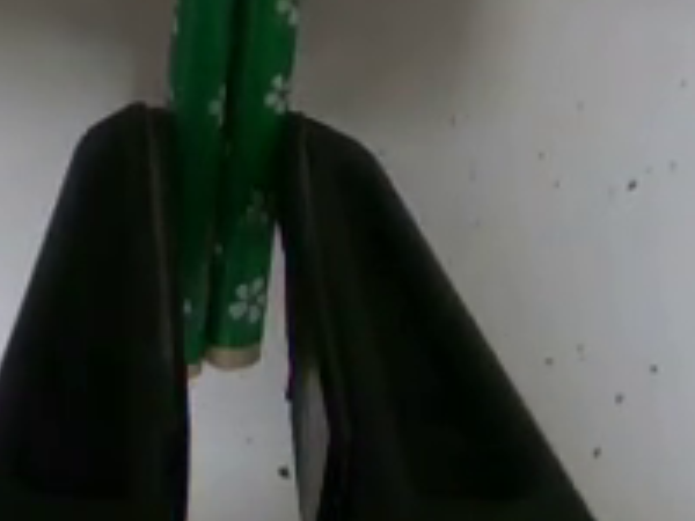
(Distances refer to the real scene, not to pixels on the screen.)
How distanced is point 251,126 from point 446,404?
41mm

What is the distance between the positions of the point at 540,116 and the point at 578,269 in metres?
0.024

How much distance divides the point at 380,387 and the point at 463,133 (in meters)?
0.070

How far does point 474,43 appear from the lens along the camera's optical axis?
0.153 m

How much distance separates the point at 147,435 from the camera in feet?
0.277

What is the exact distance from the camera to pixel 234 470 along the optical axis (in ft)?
0.551

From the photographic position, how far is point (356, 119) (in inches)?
6.06

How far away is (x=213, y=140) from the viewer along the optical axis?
0.123m

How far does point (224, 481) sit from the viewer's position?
0.554 ft

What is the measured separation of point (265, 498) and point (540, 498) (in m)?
0.089

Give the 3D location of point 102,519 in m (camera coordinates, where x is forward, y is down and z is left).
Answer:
(0.077, 0.018, 0.017)

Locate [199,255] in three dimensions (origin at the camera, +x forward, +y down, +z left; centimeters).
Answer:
(12.5, -0.1, 1.7)

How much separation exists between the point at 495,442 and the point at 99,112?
0.078m

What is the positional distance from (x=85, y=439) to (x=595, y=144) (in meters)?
0.098

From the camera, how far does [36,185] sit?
0.499 feet

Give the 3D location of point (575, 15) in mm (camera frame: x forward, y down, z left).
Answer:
(155, -32, -29)

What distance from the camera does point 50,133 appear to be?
149 mm

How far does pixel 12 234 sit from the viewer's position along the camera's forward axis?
6.10 inches
